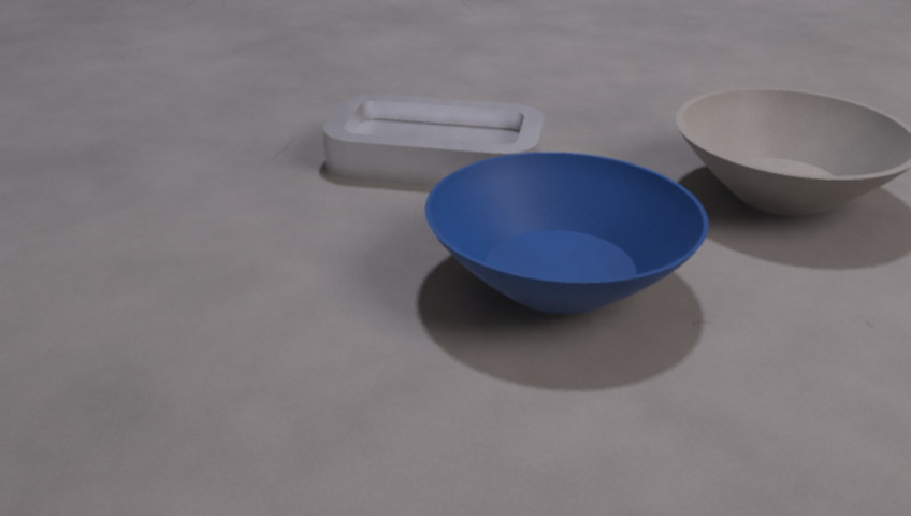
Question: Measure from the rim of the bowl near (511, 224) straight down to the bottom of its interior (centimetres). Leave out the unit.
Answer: 2

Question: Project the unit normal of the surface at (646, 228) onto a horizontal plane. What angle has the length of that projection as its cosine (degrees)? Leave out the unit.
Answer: 44

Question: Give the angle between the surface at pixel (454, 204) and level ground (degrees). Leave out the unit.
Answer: 51

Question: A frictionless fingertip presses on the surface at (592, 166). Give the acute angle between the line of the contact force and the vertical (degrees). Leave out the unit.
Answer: 59

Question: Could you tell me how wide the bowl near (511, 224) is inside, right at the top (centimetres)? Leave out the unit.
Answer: 8

